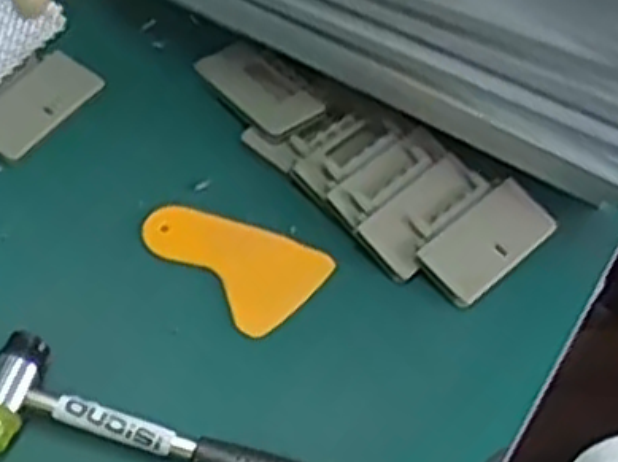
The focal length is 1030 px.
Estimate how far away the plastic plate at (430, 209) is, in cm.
58.7
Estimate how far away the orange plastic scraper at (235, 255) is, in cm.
58.7
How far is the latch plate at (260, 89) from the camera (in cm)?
64.2
